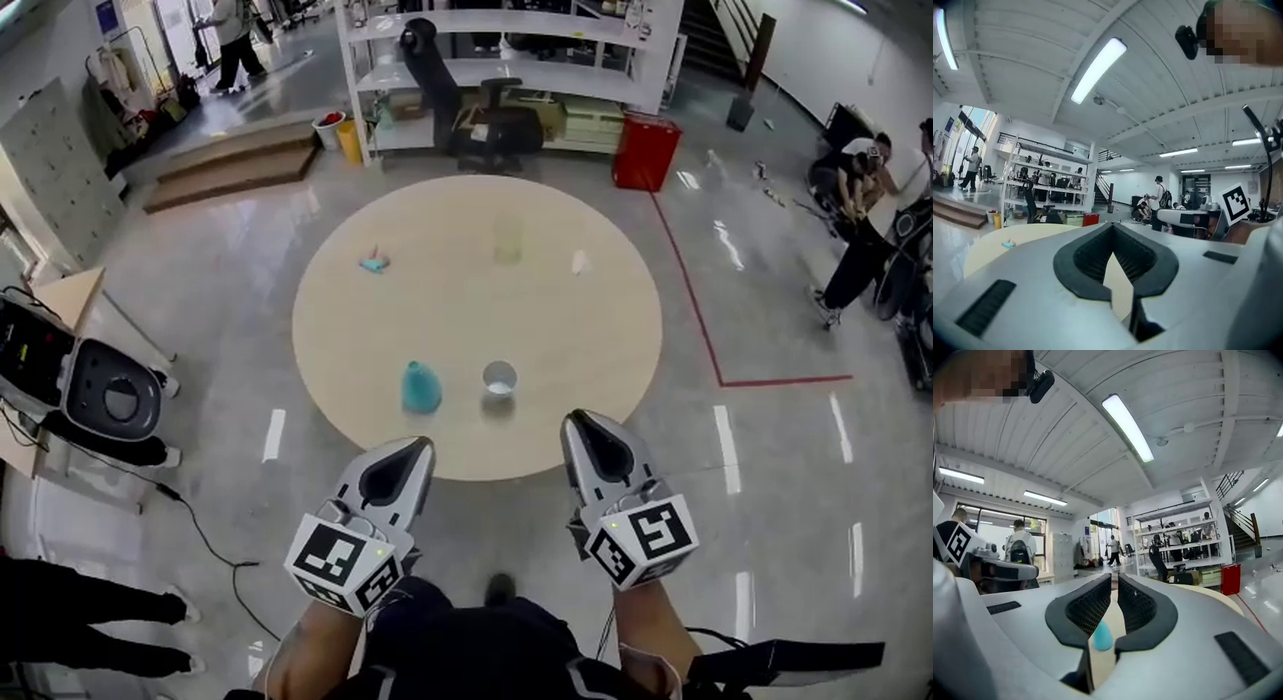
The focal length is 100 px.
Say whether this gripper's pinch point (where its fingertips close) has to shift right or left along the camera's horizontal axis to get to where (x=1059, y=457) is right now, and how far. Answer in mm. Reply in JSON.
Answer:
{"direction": "left", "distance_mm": 934}

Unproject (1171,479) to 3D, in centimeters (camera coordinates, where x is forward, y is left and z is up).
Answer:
(243.6, -176.9, 127.1)

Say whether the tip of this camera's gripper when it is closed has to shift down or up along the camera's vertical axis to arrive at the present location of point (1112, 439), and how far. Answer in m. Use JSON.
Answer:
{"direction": "up", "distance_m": 1.491}

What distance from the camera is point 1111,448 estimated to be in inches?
63.28

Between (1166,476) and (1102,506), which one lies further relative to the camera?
(1102,506)

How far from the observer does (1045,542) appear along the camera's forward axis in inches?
155.57

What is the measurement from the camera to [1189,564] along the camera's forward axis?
1.74 metres

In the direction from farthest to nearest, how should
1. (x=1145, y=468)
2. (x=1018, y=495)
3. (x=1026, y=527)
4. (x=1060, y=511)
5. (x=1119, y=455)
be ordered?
(x=1060, y=511) > (x=1026, y=527) > (x=1018, y=495) > (x=1145, y=468) > (x=1119, y=455)

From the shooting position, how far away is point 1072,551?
180.12 inches

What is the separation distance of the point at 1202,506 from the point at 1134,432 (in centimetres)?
217.9

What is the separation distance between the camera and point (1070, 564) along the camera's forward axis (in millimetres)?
4010

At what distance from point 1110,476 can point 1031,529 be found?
3.57m

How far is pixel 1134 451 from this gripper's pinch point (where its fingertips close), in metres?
2.16

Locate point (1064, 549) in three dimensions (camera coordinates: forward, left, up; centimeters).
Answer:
(390.3, 173.5, -96.8)

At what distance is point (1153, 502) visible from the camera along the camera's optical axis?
7.41m

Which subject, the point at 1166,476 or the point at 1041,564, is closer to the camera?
the point at 1166,476

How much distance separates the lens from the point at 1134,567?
4.00 meters

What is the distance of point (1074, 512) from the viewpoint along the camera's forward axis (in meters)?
4.64

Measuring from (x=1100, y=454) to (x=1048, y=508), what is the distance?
128.73 inches

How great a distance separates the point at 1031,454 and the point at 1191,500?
351.60 inches

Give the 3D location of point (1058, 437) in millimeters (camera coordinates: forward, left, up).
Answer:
(1265, 807, 1400)

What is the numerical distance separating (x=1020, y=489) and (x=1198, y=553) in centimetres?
541.8

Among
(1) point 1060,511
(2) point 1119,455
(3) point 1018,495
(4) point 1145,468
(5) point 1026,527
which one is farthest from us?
(1) point 1060,511

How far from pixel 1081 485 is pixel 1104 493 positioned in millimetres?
789

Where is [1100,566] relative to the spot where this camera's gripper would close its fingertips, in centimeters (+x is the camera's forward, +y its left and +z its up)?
(464.7, 38.4, -197.4)

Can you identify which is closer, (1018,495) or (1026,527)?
(1018,495)

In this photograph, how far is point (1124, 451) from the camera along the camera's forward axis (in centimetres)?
150.0
